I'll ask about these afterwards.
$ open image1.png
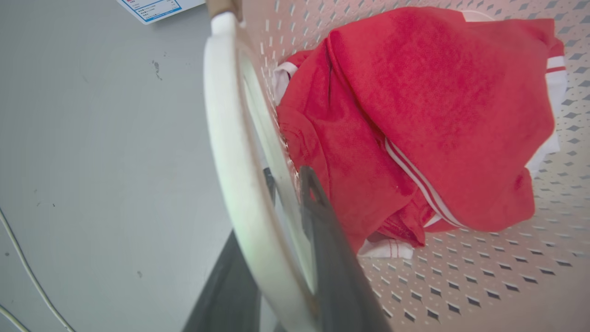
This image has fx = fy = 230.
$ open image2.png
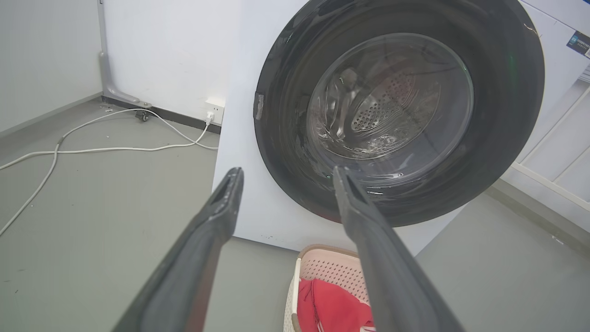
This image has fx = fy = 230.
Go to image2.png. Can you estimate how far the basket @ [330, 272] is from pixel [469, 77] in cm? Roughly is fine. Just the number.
55
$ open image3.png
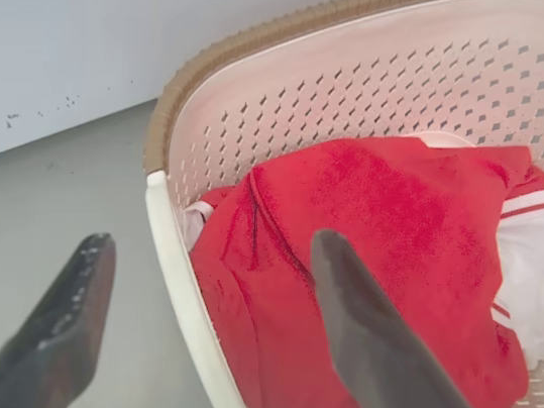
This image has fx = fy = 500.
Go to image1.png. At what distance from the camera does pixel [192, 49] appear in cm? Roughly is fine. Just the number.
49
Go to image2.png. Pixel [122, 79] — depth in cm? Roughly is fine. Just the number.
104
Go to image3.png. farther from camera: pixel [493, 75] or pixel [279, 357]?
pixel [493, 75]
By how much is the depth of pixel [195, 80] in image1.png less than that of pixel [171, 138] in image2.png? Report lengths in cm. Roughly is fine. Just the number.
56
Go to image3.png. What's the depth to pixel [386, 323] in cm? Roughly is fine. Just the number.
8
